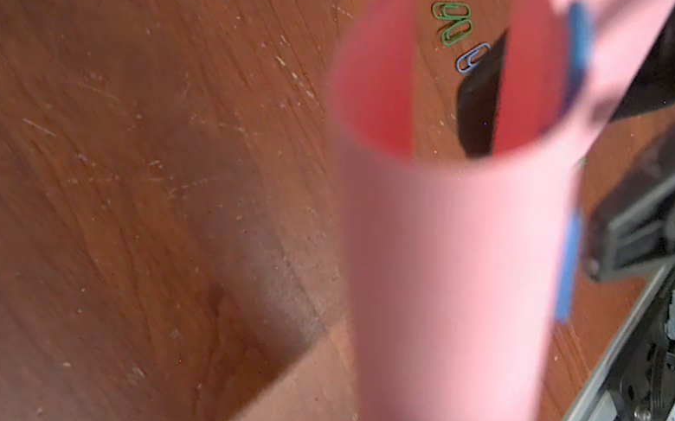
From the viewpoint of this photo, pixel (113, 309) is 22.6 cm away.
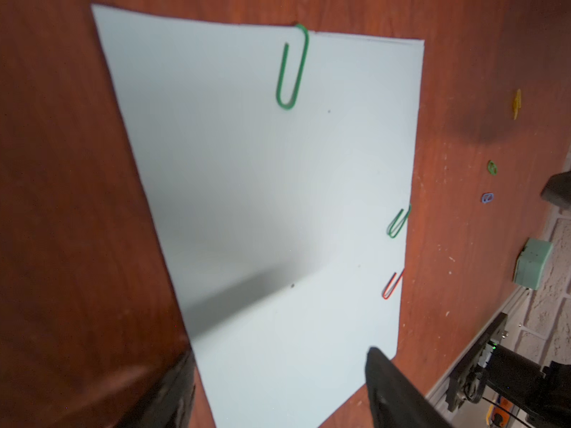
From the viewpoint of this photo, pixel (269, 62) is 8.7 cm away.
